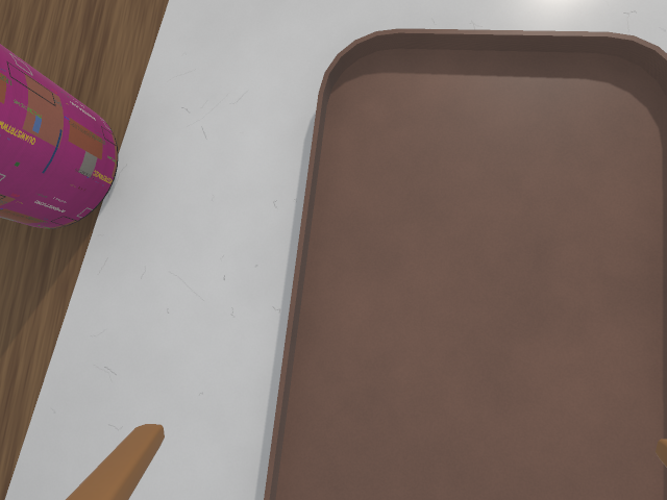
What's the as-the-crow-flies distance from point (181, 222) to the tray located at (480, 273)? 0.141 meters
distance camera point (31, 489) 0.198 meters
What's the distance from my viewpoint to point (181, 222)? 0.211 meters
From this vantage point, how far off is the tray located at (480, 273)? 0.185 meters
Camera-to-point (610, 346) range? 0.173 meters
